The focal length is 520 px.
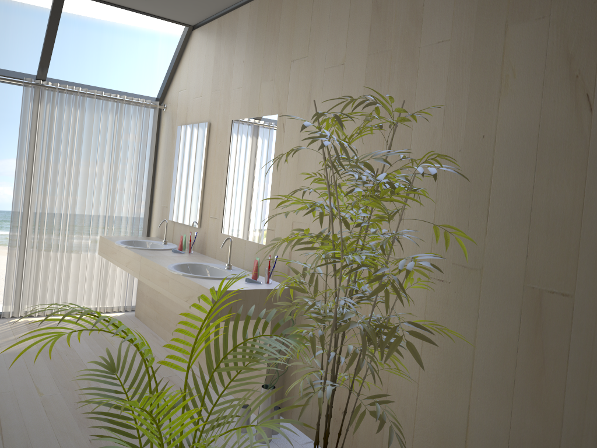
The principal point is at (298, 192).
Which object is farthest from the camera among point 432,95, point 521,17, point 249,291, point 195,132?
point 195,132

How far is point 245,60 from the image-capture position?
383 cm

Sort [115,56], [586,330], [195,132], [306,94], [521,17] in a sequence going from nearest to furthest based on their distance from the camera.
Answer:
[586,330], [521,17], [306,94], [195,132], [115,56]

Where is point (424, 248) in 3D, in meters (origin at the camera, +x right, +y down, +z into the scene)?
(0.56, 0.25, 2.30)

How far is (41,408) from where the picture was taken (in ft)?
9.53

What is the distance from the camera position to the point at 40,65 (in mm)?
4476

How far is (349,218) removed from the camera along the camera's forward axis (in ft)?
5.96

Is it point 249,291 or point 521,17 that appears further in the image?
point 249,291

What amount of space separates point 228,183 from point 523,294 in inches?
96.7

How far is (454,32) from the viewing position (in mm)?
2251

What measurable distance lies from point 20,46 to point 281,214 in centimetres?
1297

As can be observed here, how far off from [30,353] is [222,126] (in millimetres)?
2182

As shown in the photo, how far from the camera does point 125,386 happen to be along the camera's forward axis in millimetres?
3319

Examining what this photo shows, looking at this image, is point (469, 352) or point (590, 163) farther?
point (469, 352)

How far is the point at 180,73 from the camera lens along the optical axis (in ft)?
16.0

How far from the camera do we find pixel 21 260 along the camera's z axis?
449 cm

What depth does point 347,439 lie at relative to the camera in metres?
2.61

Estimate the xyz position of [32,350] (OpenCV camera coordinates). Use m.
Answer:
(-1.96, 1.16, 3.80)

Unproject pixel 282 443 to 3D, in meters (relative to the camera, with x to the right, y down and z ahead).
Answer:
(-0.09, 1.34, 2.77)

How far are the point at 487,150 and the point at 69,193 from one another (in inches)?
151

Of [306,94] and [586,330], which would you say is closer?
[586,330]

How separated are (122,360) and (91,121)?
2.20m

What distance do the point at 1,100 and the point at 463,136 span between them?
14009 mm
